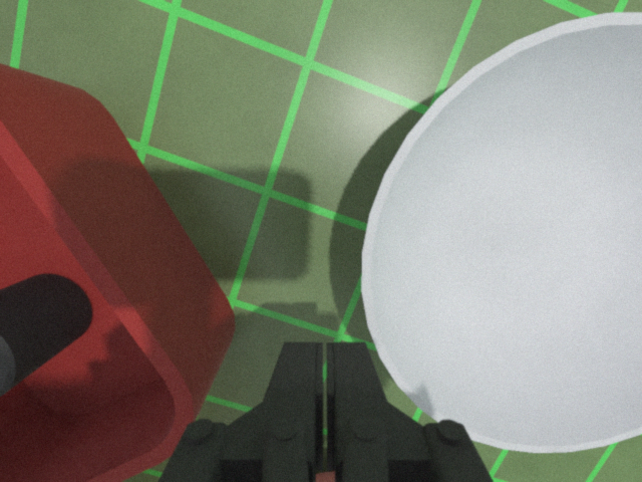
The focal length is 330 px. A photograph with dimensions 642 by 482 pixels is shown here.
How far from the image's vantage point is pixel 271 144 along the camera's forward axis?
135 mm

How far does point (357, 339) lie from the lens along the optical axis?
15.6cm

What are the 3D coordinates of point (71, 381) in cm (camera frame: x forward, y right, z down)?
(15.5, -11.6, 6.5)

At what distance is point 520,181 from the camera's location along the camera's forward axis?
0.136 m

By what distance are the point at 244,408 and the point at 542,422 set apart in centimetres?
13.0

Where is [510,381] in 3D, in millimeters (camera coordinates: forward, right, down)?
(141, 80, 59)

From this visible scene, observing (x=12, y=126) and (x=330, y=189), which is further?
(x=330, y=189)

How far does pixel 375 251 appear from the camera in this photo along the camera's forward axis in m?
0.111

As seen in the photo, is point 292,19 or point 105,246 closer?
point 105,246

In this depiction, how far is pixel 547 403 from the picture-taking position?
136 mm

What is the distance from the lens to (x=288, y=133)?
134 millimetres

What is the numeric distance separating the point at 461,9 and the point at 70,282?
191mm

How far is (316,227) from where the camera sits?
0.470 ft

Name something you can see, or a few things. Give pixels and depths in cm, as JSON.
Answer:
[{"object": "cylinder", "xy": [38, 323], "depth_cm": 11.9}, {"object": "bin", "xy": [135, 269], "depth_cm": 10.0}, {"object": "bowl", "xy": [521, 244], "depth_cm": 14.3}]

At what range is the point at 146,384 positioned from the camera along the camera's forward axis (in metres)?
0.156

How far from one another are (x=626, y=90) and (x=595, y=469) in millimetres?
189

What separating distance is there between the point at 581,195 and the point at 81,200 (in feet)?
0.595

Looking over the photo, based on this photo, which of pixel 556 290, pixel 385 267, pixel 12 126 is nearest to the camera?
pixel 12 126
